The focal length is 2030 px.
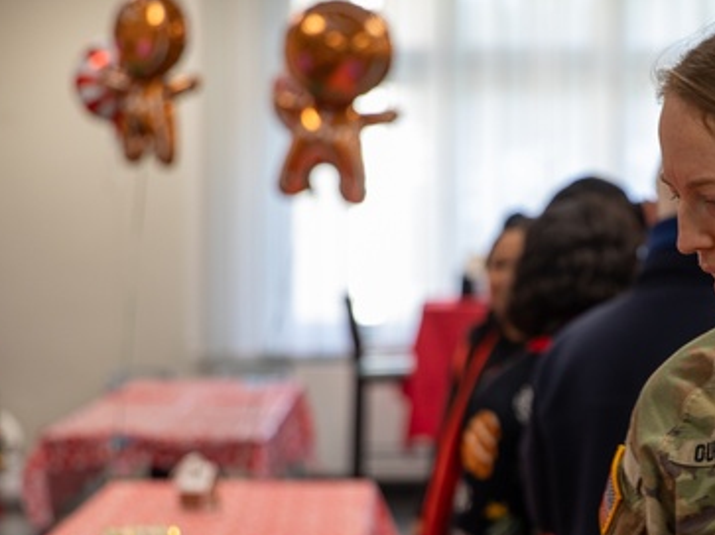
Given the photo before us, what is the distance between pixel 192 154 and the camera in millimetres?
12519

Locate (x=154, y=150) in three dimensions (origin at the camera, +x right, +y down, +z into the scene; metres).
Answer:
(-0.66, -0.38, 6.79)

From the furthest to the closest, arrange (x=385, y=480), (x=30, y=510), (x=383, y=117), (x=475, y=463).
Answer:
(x=385, y=480)
(x=30, y=510)
(x=383, y=117)
(x=475, y=463)

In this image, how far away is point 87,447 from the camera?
7.79 meters

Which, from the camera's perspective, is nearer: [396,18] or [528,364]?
[528,364]

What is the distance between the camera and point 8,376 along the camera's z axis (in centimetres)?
1259

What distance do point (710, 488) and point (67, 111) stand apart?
11169 mm

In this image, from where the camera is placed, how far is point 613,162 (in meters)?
12.4

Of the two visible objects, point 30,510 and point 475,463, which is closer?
point 475,463

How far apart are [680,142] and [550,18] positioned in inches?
431

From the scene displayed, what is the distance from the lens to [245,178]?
12.4m

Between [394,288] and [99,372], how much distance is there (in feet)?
6.14

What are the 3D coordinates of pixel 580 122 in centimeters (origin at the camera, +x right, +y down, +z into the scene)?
(136, -89, 1240)

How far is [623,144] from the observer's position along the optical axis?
40.8 ft

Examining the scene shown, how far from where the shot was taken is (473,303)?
420 inches

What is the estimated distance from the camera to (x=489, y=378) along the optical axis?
3.56m

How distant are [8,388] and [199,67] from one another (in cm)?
226

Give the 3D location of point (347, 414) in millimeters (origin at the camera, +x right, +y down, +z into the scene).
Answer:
(-59, 891, 12401)

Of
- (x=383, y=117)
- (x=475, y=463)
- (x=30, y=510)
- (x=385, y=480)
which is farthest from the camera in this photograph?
(x=385, y=480)

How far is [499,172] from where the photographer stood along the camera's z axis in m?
12.4

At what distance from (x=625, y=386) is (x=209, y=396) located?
653cm

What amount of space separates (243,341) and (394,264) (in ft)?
3.37

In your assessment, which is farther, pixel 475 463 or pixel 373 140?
pixel 373 140
